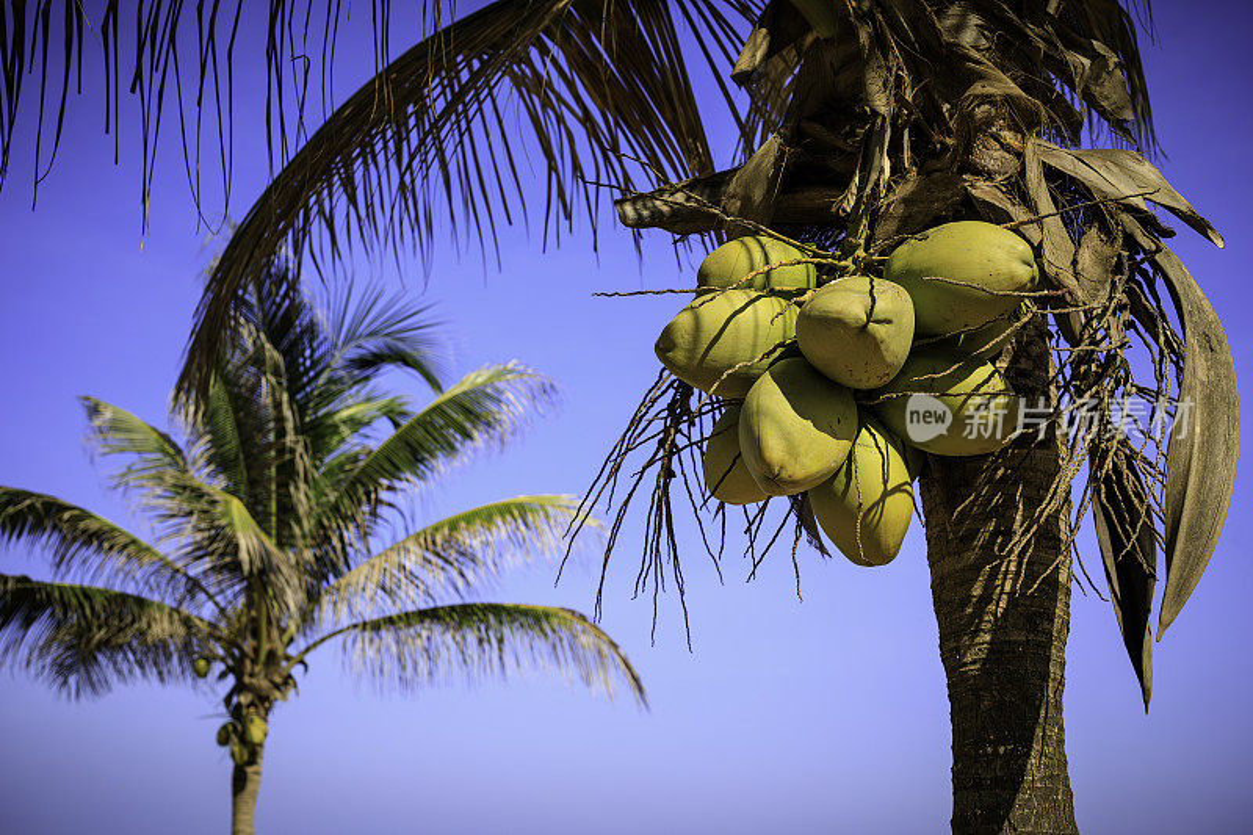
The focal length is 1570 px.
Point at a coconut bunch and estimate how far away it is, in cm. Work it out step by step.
Pixel: (851, 372)
Opposite edges: (707, 440), (1029, 309)
Apparent size = sqrt((1029 - 707)^2 + (440 - 309)^2) = 348 px
Real size: about 51.8 cm
Distance from the camera = focal length * real size / apparent size = 1570 * 51.8 / 348 = 233.7 cm
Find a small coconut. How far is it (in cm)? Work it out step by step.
Pixel: (962, 274)
Opposite edges: (885, 278), (1034, 263)
Apparent size = sqrt((1034 - 885)^2 + (278 - 263)^2) = 150 px
Real size: about 21.8 cm
Distance from the camera = focal length * real size / apparent size = 1570 * 21.8 / 150 = 228.2 cm
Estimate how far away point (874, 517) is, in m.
2.333
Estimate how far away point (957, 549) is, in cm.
262.1
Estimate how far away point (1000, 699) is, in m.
2.509
